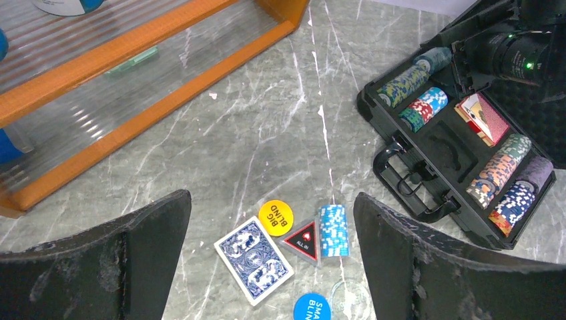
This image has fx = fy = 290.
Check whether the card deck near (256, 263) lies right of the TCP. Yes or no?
No.
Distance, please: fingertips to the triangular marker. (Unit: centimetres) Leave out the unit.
26.5
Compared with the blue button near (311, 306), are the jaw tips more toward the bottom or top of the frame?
Top.
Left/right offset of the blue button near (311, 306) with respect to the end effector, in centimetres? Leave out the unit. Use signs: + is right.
4.4
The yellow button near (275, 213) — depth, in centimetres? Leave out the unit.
40.4
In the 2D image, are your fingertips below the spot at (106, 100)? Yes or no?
Yes.
